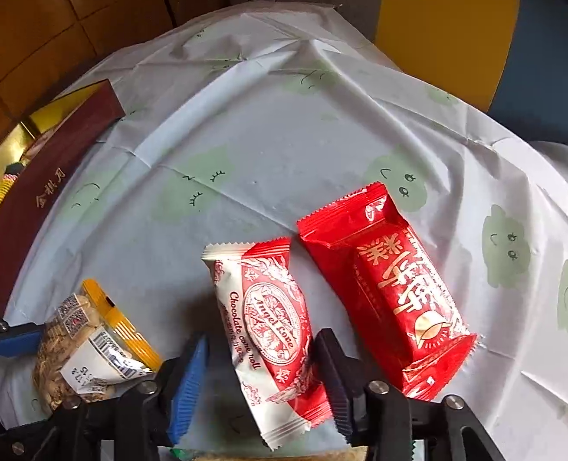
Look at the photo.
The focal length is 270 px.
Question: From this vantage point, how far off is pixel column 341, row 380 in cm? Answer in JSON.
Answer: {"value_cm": 7.7}

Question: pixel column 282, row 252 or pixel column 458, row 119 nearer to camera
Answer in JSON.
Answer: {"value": "pixel column 282, row 252"}

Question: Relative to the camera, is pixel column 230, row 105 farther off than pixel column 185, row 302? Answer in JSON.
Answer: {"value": true}

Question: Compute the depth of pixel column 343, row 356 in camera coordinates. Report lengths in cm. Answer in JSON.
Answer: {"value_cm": 9.0}

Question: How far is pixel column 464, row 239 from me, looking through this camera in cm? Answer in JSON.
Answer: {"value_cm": 14.1}

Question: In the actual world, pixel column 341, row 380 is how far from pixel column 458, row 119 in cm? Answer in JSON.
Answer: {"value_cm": 25.5}

